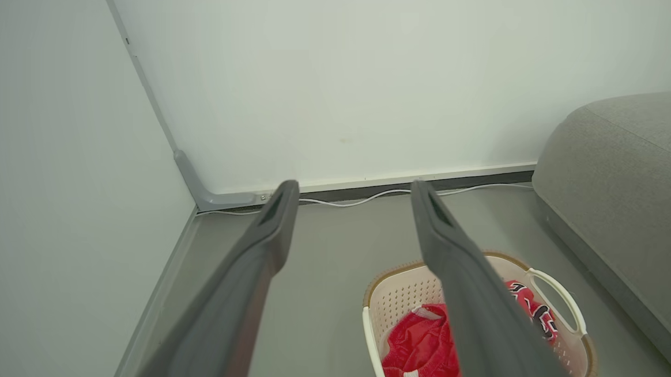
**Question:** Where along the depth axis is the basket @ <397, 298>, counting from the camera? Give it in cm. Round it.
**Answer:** Roughly 46 centimetres from the viewpoint.

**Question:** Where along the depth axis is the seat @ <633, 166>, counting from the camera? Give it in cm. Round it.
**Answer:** Roughly 39 centimetres from the viewpoint.

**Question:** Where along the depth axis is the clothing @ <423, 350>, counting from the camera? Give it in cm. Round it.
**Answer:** Roughly 42 centimetres from the viewpoint.

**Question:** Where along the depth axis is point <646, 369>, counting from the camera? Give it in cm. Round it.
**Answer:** Roughly 39 centimetres from the viewpoint.

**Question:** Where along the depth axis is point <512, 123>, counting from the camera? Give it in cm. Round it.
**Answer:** Roughly 67 centimetres from the viewpoint.

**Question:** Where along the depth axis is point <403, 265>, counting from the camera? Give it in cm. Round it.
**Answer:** Roughly 44 centimetres from the viewpoint.

